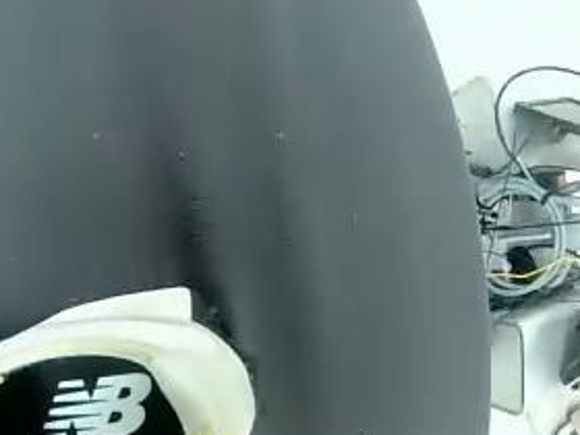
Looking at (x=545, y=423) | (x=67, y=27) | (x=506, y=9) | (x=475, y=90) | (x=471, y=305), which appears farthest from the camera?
(x=506, y=9)

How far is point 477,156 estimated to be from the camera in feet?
3.168

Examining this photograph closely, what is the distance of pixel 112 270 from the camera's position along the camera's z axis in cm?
21.7

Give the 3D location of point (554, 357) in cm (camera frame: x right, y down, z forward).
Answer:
(64.9, 29.2, 86.8)

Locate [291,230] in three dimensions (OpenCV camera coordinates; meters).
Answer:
(0.001, 0.008, 0.250)

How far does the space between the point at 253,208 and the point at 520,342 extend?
2.746 ft

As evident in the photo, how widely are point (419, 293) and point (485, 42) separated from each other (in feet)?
4.749

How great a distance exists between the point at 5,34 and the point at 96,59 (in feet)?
0.220

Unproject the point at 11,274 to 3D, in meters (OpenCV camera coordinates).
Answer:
(-0.149, 0.027, 0.200)

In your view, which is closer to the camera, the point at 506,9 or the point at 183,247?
the point at 183,247

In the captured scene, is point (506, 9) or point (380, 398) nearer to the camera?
point (380, 398)

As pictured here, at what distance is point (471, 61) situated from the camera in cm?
133.1

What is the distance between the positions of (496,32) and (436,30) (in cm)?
32.0

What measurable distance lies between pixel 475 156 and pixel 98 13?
0.921 metres

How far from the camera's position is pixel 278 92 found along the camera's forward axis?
26.0cm

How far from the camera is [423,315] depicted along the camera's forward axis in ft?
0.886

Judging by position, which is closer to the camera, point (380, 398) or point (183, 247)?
point (183, 247)

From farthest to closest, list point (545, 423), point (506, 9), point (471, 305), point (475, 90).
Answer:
1. point (506, 9)
2. point (545, 423)
3. point (475, 90)
4. point (471, 305)

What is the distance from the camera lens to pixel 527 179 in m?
0.896

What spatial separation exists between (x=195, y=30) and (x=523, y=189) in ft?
2.950

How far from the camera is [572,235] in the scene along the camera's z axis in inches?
34.87

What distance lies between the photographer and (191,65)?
24.7cm

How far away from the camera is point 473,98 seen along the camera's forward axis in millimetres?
935
